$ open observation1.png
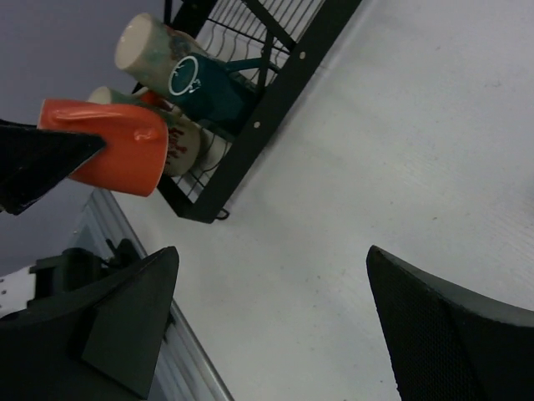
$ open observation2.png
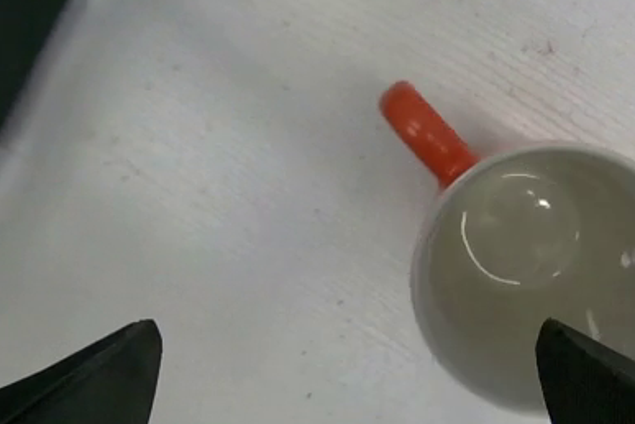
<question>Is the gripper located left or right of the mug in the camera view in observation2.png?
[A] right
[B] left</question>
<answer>B</answer>
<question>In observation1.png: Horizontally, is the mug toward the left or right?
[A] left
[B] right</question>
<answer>A</answer>
